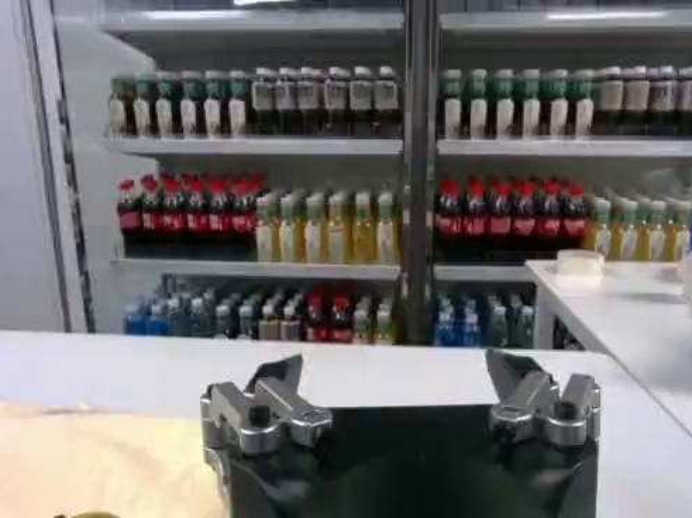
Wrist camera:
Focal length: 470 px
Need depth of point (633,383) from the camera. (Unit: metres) Somewhere near 0.502 m.
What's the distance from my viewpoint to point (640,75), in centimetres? 121.6 cm from the camera.
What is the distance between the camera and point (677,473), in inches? The depth is 13.8 in.
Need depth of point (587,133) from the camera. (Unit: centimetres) Around 126.1 cm.
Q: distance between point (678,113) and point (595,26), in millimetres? Around 337 mm, point to point.
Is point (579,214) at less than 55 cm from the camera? No
